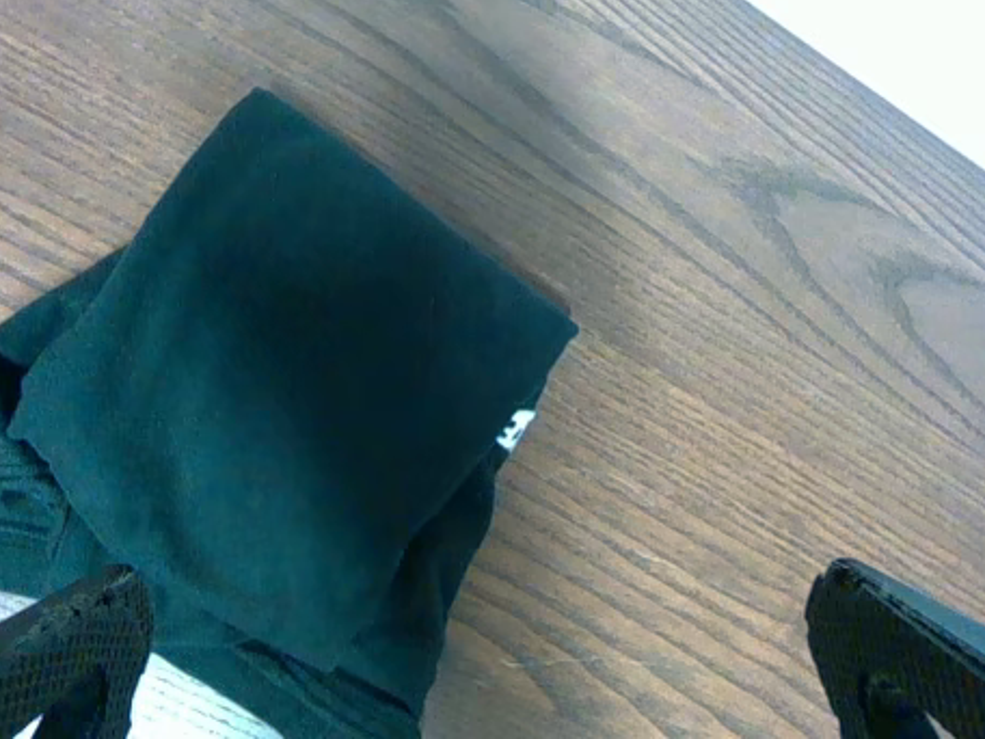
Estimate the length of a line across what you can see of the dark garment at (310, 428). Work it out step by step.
Physical size ≈ 17.0 cm
Edges: (24, 309), (491, 503)
Size in pixels = √((491 − 24)² + (503 − 309)²) = 506 px
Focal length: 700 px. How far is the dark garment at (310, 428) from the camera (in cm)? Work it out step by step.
Depth = focal length × physical size ÷ size in pixels = 700 × 17.0 ÷ 506 = 23.5 cm
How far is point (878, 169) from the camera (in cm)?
37.1
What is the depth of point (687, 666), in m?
0.287
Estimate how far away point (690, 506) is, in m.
0.301
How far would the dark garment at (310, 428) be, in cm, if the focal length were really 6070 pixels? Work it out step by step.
Depth = focal length × physical size ÷ size in pixels = 6070 × 17.0 ÷ 506 = 203.9 cm
